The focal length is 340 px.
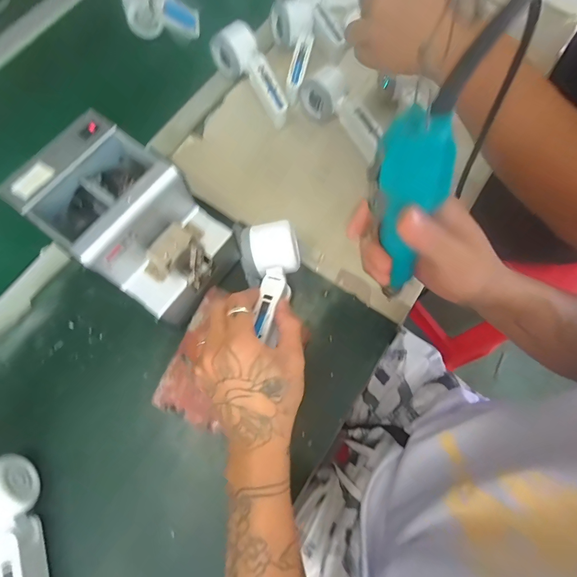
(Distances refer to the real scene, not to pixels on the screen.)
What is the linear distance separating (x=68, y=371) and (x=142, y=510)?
0.608 ft

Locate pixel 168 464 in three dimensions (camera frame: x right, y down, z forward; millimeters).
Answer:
(-144, 210, 404)

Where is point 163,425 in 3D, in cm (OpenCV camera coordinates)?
(-15.1, 16.6, 40.7)

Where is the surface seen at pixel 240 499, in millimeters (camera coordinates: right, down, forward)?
(-37, 163, 261)

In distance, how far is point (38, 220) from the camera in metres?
0.31

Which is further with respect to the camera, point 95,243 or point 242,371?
point 95,243

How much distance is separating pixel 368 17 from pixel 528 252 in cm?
51.1

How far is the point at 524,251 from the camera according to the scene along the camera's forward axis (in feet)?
2.04

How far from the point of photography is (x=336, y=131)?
0.51 m

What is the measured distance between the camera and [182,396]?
0.36 metres

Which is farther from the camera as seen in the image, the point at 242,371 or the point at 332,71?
the point at 332,71

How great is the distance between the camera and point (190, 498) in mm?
397

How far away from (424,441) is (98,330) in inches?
17.10

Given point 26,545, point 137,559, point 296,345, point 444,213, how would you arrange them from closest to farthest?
point 444,213, point 296,345, point 26,545, point 137,559

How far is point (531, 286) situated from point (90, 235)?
0.40m

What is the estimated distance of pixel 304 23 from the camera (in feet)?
1.70

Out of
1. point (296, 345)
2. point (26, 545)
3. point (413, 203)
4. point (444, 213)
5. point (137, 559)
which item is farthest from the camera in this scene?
point (137, 559)

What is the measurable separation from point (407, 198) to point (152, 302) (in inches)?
10.48

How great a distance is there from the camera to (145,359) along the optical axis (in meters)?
0.42

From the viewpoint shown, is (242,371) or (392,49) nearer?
(242,371)

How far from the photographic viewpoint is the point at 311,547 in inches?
19.65

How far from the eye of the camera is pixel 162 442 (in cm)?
40.5

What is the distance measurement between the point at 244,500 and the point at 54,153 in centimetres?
35.5
